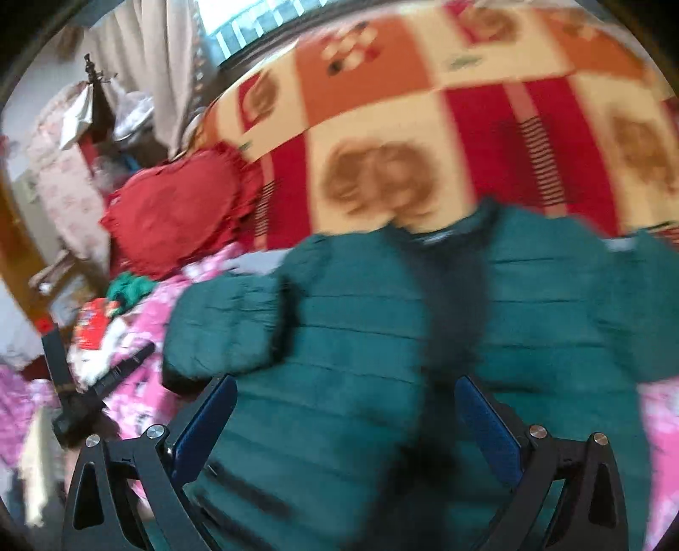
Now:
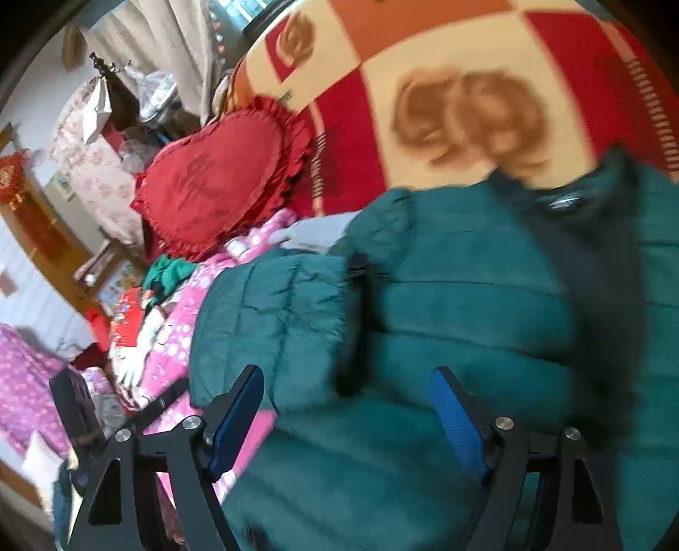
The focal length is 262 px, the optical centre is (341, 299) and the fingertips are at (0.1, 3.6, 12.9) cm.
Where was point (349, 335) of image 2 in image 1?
[278, 325]
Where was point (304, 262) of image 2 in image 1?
[250, 281]
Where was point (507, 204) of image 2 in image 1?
[391, 245]
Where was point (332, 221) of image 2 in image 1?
[270, 255]
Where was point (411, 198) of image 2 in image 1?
[326, 240]
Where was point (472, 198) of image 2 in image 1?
[368, 241]
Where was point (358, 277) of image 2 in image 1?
[286, 289]
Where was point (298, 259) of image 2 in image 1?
[247, 278]
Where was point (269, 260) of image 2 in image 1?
[225, 278]
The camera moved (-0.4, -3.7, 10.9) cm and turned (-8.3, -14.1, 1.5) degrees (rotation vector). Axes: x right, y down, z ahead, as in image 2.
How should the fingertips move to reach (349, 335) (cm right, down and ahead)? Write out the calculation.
In image 1: (278, 325)
Lens distortion: small
With the camera's turn undone = (278, 325) rotated by (8.3, 14.1, -1.5) degrees = (344, 287)
Parallax in y = 287 − 335 = -48 px
Pixels from centre = 287 − 299 = -12 px
Depth = (focal length × move down − pixels from centre × move ahead) / parallax = (262 × (-3.7) − (-12) × 10.9) / (-48) = (-969.4 − (-130.8)) / (-48) = -838.6 / (-48) = 17.5 cm
Right of the camera = (x − centre x) × depth / focal length = (349 − 341) × 17.5 / 262 = 0.5 cm
Down from the camera = (y − centre y) × depth / focal length = (335 − 299) × 17.5 / 262 = 2.4 cm
Offset = (right, down, depth) − fingertips = (0.5, 2.4, 17.5) − (0.1, 3.6, 12.9) = (0.4, -1.2, 4.6) cm
If I closed now, would that point be between the fingertips? no
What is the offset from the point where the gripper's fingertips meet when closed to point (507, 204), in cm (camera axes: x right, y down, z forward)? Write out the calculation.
In image 1: (391, 245)
Lens distortion: too large to triangulate
Depth ≈ 18.6 cm
Right of the camera ≈ 14.7 cm
Down from the camera ≈ -8.4 cm
Offset = (right, down, depth) − fingertips = (14.7, -8.4, 18.6) − (0.1, 3.6, 12.9) = (14.6, -12.0, 5.7) cm
If I closed now, would that point be between the fingertips? no
